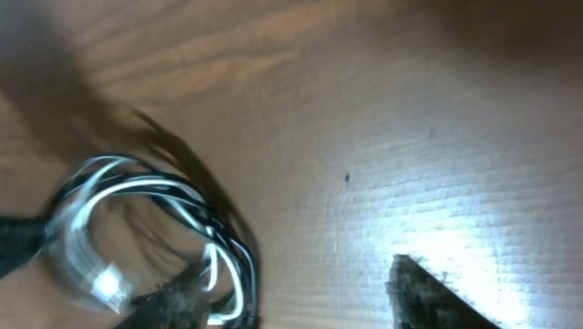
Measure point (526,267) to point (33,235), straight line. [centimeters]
28.1

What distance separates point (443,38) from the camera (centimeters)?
14.9

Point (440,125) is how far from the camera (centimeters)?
16.0

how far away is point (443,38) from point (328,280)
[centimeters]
15.0

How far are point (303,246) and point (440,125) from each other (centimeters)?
10.8

